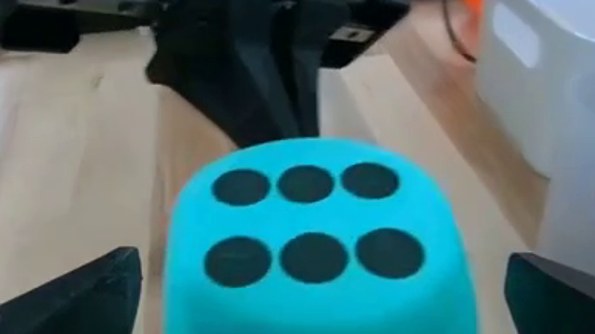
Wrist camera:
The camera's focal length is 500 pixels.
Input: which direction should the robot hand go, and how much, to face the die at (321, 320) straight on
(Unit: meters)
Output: Correction is 0.001 meters left and 0.012 meters down.
